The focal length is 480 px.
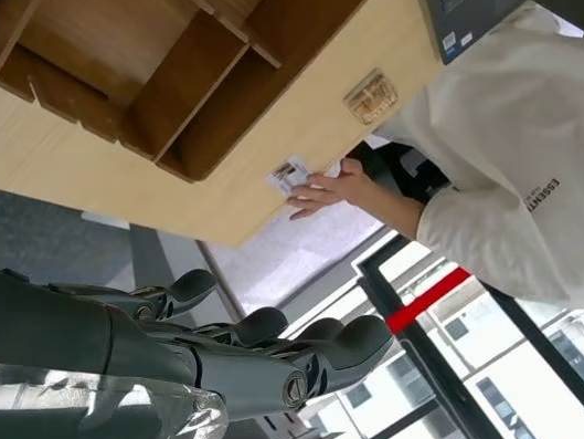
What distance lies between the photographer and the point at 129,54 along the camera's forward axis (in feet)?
0.972

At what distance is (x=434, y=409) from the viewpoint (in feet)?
11.750

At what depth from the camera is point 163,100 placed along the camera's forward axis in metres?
0.301

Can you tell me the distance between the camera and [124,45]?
292 mm

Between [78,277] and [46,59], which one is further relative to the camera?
[78,277]

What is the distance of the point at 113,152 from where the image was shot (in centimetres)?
44.2

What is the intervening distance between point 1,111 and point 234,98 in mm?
190

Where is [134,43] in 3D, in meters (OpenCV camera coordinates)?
(-0.100, -0.112, 0.293)

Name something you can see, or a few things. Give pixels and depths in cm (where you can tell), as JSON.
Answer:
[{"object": "card", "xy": [288, 176]}, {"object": "tray", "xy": [158, 83], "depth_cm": 30.6}]

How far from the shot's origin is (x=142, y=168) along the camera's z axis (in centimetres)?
48.5

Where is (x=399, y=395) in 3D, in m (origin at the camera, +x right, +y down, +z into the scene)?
(0.817, 1.353, 3.738)

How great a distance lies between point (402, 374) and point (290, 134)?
3532 millimetres

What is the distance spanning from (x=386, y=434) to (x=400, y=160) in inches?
121.48

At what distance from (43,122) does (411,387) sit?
3755mm

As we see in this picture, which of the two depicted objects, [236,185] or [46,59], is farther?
[236,185]

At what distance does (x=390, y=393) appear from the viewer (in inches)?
148.87

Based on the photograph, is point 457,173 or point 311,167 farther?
point 457,173

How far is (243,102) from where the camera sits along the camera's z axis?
0.297 m
